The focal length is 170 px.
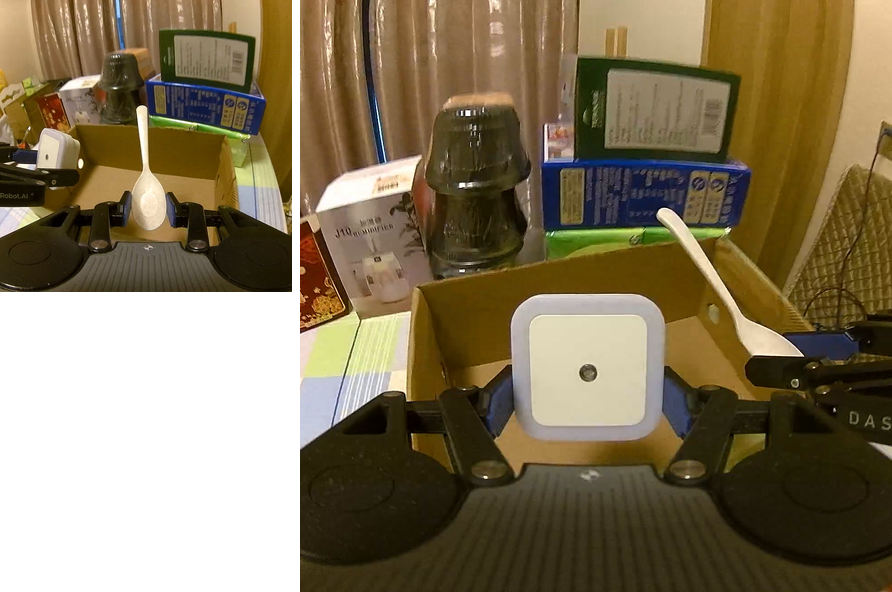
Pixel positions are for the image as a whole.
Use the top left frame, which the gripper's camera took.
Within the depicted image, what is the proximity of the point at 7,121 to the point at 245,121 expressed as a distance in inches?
51.68

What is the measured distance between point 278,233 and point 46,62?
2080 mm

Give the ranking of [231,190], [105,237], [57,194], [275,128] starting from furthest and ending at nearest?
[275,128], [57,194], [231,190], [105,237]

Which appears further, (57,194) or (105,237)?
(57,194)

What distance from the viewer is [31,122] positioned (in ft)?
3.247

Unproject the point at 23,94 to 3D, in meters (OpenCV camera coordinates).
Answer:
(-1.061, -0.467, 1.135)

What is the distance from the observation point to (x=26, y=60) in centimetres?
135.3

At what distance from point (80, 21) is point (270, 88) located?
1.502 metres

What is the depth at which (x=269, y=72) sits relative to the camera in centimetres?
39.4

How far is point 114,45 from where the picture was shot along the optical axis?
122.2 centimetres

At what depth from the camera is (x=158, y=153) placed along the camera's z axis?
13.88 inches

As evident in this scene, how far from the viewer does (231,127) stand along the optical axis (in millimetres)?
343

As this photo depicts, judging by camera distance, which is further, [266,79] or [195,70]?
[266,79]

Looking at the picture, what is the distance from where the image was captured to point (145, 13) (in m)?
1.028

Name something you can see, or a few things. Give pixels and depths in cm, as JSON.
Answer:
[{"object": "white spoon", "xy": [146, 179], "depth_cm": 13.4}, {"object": "open cardboard box", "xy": [170, 143], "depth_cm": 32.8}]

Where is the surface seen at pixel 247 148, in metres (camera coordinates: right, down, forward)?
(0.300, 0.005, 0.432)

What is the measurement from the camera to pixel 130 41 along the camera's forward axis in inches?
46.63

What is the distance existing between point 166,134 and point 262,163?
0.972ft
